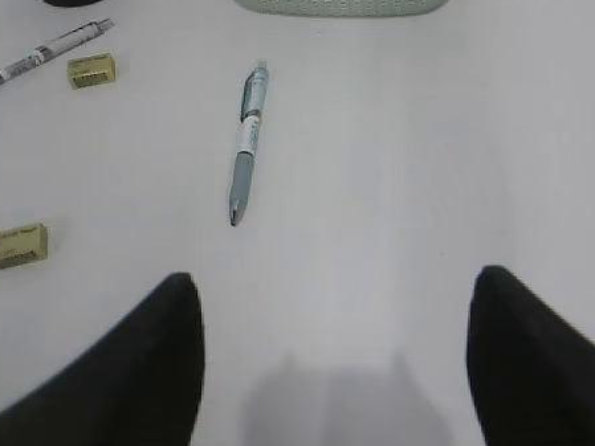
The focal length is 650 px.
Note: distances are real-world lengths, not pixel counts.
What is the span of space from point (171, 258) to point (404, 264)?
0.138m

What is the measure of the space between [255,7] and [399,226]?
23.5 centimetres

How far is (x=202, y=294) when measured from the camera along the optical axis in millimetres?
380

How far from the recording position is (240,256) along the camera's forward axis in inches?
15.40

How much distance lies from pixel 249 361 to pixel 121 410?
27.5cm

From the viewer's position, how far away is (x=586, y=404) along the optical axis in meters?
0.076

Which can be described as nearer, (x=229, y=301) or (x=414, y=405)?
(x=414, y=405)

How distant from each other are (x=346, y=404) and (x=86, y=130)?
0.863 feet

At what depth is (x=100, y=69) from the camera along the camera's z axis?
48.1 centimetres

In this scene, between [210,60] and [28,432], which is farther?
[210,60]

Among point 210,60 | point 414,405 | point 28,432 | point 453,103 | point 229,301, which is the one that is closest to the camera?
point 28,432

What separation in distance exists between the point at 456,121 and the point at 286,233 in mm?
142

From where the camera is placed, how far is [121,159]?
1.453ft

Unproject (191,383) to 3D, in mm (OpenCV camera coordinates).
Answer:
(-18, 27, 114)

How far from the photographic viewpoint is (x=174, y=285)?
11.4 cm

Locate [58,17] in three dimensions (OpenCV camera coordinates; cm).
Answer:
(-19.2, -16.6, 53.5)

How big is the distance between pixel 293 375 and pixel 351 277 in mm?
65

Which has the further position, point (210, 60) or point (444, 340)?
point (210, 60)

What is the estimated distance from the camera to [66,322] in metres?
0.380

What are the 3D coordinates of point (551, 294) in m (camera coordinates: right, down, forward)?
(0.141, 0.040, 0.357)

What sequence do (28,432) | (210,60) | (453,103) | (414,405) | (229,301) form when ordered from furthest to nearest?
(210,60) → (453,103) → (229,301) → (414,405) → (28,432)

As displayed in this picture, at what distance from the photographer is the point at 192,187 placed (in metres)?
0.424

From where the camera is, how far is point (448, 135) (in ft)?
1.401
